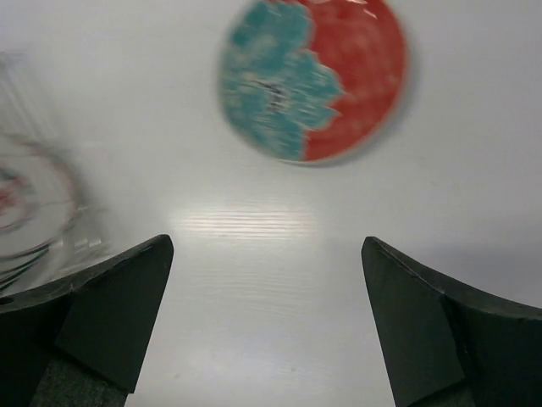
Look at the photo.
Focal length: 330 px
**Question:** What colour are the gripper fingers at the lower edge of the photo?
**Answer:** Black or dark grey.

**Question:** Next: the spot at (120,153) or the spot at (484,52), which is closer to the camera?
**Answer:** spot at (484,52)

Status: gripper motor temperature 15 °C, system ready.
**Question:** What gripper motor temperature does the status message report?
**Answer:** The status message reports a gripper motor temperature of 15 °C.

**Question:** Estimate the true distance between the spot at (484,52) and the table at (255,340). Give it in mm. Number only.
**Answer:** 386

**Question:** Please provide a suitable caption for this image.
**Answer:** A robot gripper hovers above a pale surface near a round red and teal plate-like object.

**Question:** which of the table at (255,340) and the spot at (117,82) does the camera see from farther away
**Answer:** spot at (117,82)

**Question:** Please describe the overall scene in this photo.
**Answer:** Two dark gripper fingers extend over a pale, slightly reflective surface. A round item with a patterned face lies near the top, partly cut off by the frame. At the left edge there is a blurry, transparent-looking rack or container holding what appear to be round, plate-like items.

